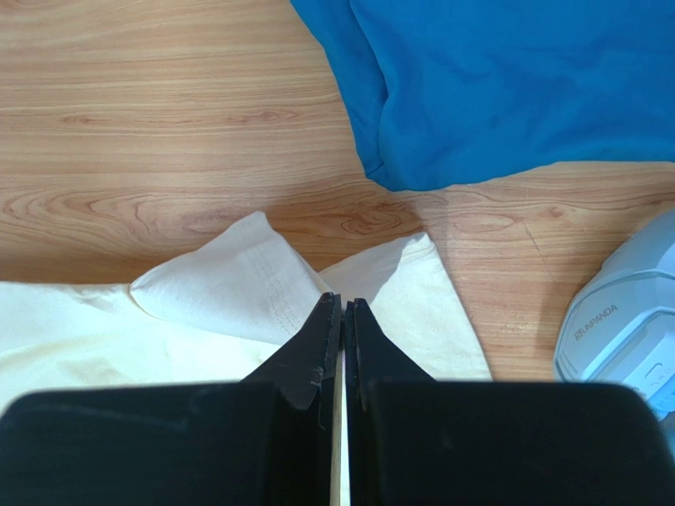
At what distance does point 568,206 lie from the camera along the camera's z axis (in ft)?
1.090

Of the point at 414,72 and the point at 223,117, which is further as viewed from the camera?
the point at 223,117

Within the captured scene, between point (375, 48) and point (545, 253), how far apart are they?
19.6 centimetres

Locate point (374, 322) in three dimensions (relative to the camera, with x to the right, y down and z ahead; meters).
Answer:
(0.010, 0.018, 0.116)

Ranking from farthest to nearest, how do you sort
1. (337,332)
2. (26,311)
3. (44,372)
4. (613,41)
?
1. (44,372)
2. (26,311)
3. (613,41)
4. (337,332)

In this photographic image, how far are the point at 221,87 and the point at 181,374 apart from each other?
0.808 feet

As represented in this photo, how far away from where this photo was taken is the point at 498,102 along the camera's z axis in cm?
28.7

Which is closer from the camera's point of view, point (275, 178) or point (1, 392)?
point (275, 178)

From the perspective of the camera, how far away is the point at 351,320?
11.9cm

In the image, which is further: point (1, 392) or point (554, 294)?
point (1, 392)

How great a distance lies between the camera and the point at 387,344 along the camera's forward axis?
0.100 metres

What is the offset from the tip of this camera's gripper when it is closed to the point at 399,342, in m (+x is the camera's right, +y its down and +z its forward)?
(0.047, 0.055, 0.215)

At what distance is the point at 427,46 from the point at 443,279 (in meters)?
0.167

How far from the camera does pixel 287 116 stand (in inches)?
13.32

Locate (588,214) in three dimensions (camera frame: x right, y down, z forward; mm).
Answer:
(188, -29, 332)

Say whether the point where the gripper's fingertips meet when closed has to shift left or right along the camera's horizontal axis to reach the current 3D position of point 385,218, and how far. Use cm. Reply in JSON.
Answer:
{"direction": "right", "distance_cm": 3.5}

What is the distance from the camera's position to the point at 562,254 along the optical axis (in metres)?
0.342

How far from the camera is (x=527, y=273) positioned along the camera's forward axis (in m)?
0.349

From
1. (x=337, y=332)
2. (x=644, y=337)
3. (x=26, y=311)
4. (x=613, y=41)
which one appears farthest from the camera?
(x=26, y=311)

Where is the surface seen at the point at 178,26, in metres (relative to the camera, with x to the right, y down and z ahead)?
(-0.115, -0.166, 0.330)

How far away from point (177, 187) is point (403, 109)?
189 millimetres

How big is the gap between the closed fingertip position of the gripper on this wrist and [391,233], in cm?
21.0

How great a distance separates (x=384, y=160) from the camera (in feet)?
1.014

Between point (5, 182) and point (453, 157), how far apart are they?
361 millimetres

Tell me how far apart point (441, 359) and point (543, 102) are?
0.206 metres

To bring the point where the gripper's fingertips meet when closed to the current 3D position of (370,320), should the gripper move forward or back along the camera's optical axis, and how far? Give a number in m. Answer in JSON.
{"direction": "back", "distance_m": 0.032}

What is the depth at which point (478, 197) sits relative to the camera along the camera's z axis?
1.108 feet
